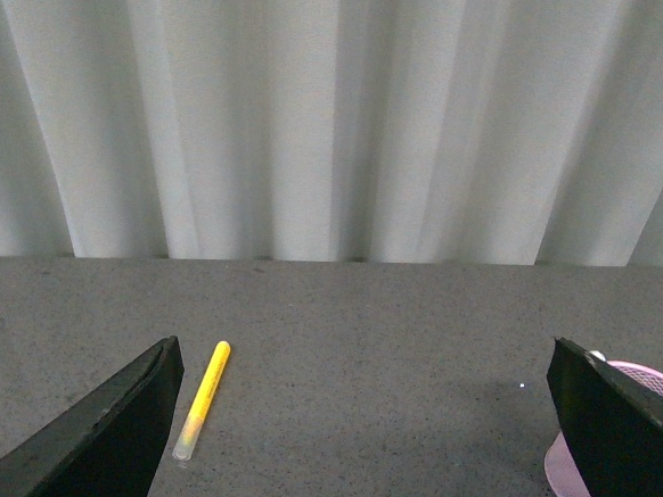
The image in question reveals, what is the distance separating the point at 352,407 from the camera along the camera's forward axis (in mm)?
424

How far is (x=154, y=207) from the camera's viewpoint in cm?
62.9

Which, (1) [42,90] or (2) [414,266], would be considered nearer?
(1) [42,90]

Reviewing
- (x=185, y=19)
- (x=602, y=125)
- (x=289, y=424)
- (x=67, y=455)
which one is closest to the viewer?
(x=67, y=455)

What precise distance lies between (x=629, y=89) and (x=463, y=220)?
0.255 m

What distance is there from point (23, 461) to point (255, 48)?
527 millimetres

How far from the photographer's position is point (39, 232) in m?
0.631

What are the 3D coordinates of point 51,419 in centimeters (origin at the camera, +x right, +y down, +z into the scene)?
(-25.0, 15.2, 39.2)

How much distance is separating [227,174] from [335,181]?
5.46 inches

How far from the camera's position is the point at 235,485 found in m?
0.350

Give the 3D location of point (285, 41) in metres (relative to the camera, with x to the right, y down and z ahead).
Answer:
(-0.051, -0.227, 0.501)

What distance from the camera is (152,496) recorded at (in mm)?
337

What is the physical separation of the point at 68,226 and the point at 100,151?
122mm

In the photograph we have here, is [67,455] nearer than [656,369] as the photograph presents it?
Yes

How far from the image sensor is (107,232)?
61.0 centimetres

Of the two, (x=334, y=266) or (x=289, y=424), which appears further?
(x=334, y=266)

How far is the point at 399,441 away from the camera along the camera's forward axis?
39.5 cm

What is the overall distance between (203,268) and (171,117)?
7.95 inches

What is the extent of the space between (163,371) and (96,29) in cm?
53.3

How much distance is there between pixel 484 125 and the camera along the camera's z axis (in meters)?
0.592

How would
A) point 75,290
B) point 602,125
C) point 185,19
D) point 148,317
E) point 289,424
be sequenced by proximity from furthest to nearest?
1. point 602,125
2. point 75,290
3. point 148,317
4. point 185,19
5. point 289,424

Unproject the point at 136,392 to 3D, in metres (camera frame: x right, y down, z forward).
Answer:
(-0.034, 0.025, 0.078)

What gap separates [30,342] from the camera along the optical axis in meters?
0.473
